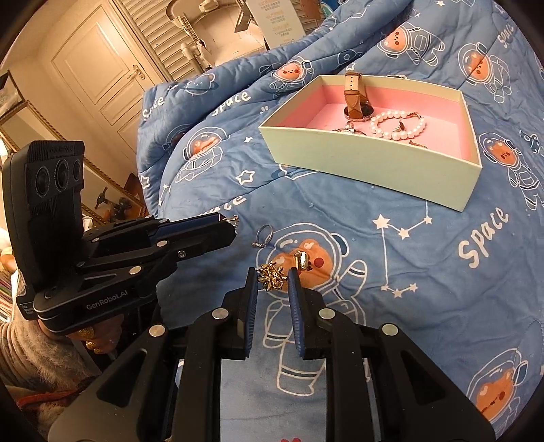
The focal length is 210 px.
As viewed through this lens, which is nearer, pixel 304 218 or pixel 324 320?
pixel 324 320

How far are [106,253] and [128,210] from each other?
1965 millimetres

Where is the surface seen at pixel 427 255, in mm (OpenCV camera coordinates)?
(110, 26, 115)

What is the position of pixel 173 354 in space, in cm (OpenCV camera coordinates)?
(-3.8, 5.2, 6.2)

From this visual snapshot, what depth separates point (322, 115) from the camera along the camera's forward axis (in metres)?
0.26

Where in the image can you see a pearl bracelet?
(397, 125)

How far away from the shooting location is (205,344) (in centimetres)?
6.0

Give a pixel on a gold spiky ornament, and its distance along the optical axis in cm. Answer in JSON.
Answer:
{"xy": [270, 276], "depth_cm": 12.3}

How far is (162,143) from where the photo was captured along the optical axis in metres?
0.33

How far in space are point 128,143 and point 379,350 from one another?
2489 mm

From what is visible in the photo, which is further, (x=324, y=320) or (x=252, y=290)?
(x=252, y=290)

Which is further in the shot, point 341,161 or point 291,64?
point 291,64

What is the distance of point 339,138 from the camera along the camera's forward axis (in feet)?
0.48

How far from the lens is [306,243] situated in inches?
6.22

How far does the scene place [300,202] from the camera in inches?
7.20

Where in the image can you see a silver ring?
(263, 235)

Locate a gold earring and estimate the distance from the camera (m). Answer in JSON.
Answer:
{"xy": [302, 260], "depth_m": 0.151}

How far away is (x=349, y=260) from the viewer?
0.14 metres

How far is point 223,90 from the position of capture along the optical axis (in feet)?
1.02

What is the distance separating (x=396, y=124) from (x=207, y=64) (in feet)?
4.01

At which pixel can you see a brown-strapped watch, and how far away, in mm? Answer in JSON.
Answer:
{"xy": [354, 98], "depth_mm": 194}

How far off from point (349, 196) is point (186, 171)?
0.22 m
